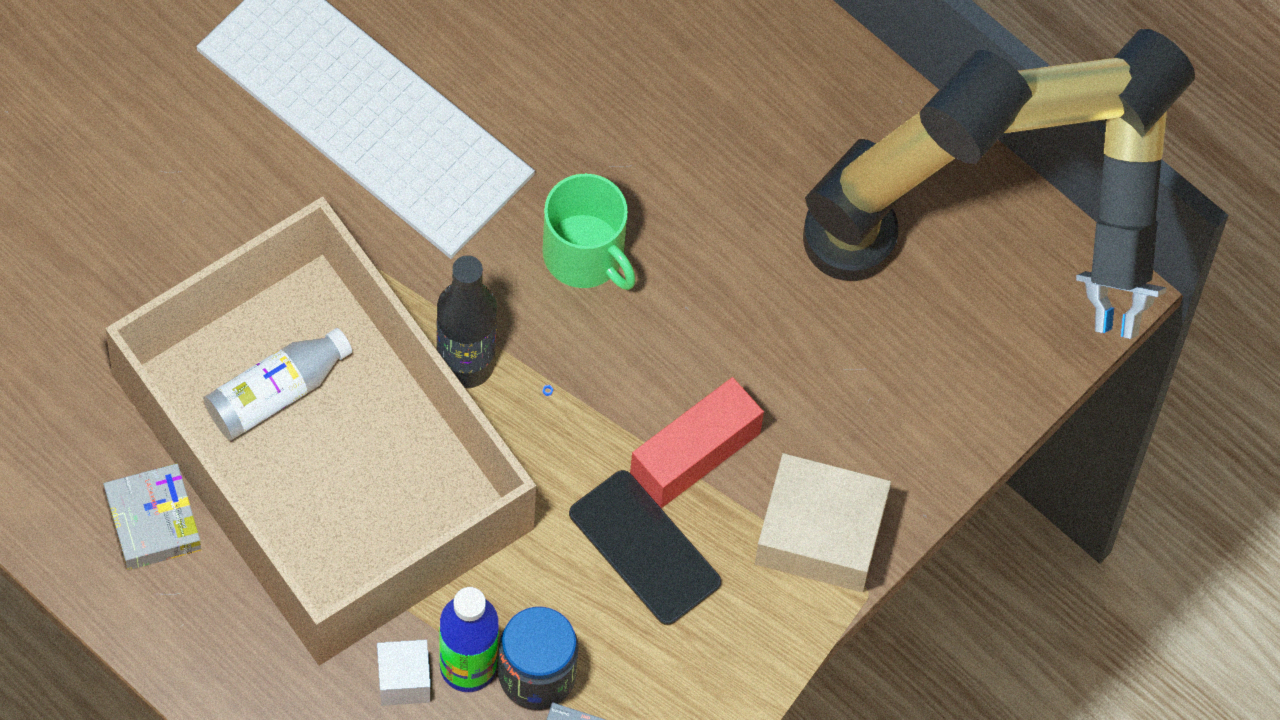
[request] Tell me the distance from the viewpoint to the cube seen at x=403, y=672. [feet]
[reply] Approximately 16.2 ft
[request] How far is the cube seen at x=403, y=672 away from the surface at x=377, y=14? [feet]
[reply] Approximately 2.5 ft
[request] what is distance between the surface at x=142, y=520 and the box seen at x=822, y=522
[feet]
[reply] Approximately 2.2 ft
